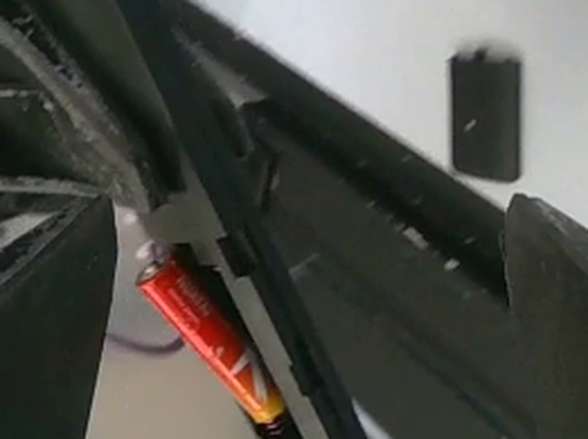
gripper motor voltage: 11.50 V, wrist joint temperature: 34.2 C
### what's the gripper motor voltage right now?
11.50 V

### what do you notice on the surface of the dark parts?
pale specks and scuff marks

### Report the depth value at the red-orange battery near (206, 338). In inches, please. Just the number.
7.5

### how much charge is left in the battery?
i can't tell how much charge it has from a photo.

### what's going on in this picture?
a close-up from a gripper camera shows a red and orange battery beside some dark, scuffed parts, with a small dark rectangular piece on a pale surface.

